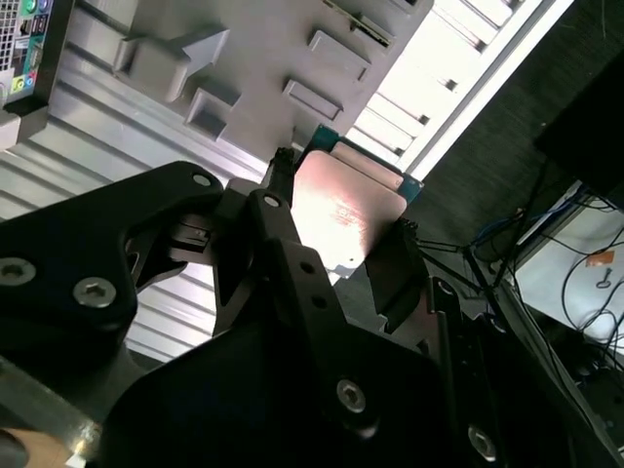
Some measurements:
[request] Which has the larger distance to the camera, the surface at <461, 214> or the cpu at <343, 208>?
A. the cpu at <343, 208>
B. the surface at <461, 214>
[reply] B.
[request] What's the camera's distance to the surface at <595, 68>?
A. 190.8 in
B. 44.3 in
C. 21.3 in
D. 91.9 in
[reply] B.
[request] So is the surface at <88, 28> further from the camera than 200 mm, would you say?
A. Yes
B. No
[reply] A.
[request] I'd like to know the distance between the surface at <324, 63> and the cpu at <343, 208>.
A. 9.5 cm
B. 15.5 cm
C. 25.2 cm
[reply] C.
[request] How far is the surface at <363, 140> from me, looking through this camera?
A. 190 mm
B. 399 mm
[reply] B.
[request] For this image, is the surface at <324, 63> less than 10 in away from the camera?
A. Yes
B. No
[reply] B.
